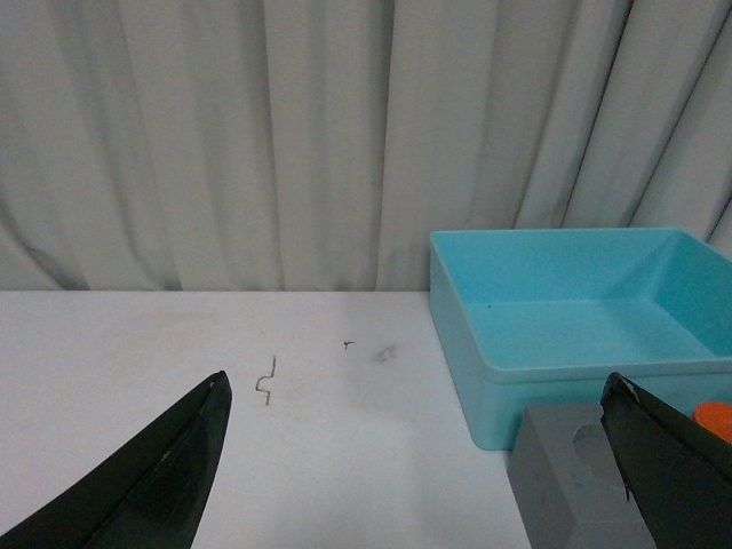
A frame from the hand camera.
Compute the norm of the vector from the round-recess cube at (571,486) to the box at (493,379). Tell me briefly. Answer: Approximately 8.9 centimetres.
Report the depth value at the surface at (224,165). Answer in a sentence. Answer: The depth is 50.4 centimetres.
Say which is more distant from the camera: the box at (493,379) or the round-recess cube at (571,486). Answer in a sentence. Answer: The box is more distant.
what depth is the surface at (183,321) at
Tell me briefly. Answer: Looks like 55.4 centimetres.
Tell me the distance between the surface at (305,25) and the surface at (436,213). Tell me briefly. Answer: Best guess: 24.1 centimetres.
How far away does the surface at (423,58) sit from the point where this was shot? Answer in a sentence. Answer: It's roughly 43.7 centimetres from the lens.
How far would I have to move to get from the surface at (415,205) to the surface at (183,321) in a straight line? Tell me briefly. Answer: approx 31.2 centimetres
